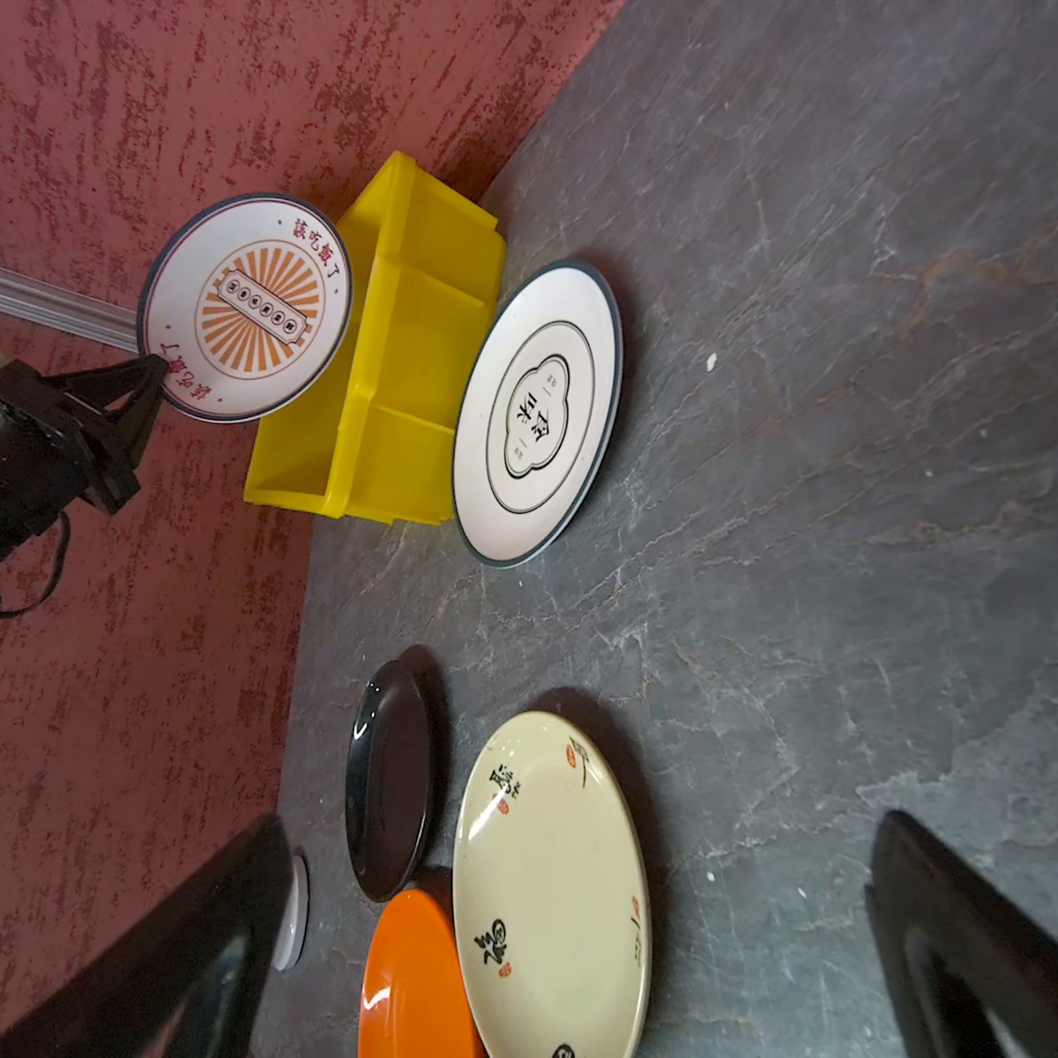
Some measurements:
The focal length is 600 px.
**Question:** To put the black plate near (x=390, y=758) at the white plate near (x=242, y=314), which way in the frame must it move? Pick up or down.
a: up
b: down
**Answer:** a: up

**Question:** Using the black plate near (x=390, y=758) as the origin, is the plastic bin near (x=354, y=450) up or down along the image's vertical axis?
a: down
b: up
**Answer:** b: up

**Question:** Looking at this image, is the white plate near (x=242, y=314) narrow enough for a gripper whose fingers open to 2.8 in?
a: Yes
b: No
**Answer:** b: No

